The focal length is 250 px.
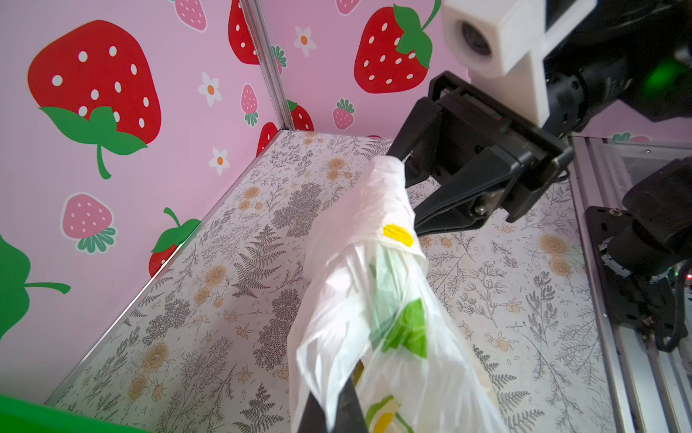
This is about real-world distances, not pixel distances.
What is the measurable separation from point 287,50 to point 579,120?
0.674 metres

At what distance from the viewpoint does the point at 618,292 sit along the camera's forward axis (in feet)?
1.174

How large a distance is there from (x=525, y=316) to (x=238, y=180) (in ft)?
2.108

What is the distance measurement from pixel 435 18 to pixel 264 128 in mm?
493

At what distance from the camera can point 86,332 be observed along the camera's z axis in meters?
0.401

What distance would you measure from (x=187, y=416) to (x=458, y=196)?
0.426 metres

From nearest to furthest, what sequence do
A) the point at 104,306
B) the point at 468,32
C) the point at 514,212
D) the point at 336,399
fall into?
the point at 336,399
the point at 468,32
the point at 514,212
the point at 104,306

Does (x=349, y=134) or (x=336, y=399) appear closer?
(x=336, y=399)

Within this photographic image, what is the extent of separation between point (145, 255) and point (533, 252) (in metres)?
0.711

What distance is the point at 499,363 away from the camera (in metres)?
0.325

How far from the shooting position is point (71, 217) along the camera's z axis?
0.369 meters

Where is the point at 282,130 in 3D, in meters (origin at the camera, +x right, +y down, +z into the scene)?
(-0.207, -0.256, 0.804)

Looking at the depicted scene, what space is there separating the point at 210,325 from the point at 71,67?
0.416 meters

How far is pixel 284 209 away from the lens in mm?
551

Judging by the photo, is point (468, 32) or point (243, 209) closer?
point (468, 32)

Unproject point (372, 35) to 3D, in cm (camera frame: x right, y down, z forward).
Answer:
(5.7, -37.5, 57.4)

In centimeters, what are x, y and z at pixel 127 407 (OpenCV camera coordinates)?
(-31.9, 25.9, 33.2)

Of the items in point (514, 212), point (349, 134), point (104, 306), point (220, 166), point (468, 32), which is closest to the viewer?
point (468, 32)

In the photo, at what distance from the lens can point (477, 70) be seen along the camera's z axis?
126 millimetres

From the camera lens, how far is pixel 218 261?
481 millimetres

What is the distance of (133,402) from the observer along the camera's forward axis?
1.103 ft

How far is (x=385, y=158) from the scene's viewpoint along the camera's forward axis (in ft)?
0.471

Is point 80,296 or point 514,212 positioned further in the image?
point 80,296
